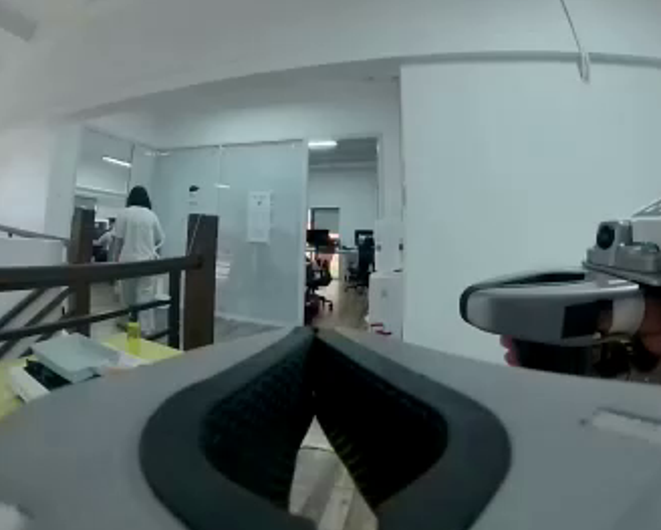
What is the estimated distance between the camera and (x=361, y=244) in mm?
6220

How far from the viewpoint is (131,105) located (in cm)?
196.3

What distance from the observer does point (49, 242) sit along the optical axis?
6.400 ft

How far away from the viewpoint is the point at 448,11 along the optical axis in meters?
1.272

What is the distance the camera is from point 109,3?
183.9 centimetres

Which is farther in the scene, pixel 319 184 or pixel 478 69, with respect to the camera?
pixel 319 184

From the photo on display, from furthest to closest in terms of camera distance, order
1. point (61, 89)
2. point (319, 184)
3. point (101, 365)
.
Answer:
point (319, 184) > point (61, 89) > point (101, 365)

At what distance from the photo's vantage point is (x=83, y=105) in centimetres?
194.9

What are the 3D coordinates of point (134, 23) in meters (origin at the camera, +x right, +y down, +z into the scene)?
(-1.743, -2.027, 1.772)

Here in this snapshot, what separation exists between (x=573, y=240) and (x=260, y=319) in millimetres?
3477

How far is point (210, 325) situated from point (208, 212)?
2.423 meters

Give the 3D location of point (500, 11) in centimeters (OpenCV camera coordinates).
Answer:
(101.6, -135.5, 120.6)

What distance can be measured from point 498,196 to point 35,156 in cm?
454.1

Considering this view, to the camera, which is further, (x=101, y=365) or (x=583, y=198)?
(x=583, y=198)

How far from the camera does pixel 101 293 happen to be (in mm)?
3894

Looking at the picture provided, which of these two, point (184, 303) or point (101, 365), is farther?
point (184, 303)

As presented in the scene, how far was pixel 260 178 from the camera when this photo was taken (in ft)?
12.306

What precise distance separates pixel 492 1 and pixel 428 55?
56.6 cm

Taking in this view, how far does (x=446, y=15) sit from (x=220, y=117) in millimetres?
3328

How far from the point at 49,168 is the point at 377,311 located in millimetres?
3754

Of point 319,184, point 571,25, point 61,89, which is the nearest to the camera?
point 571,25

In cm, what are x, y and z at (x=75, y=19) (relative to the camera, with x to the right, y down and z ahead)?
(-291.2, -258.4, 198.1)

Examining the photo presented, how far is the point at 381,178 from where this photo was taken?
3.366 metres
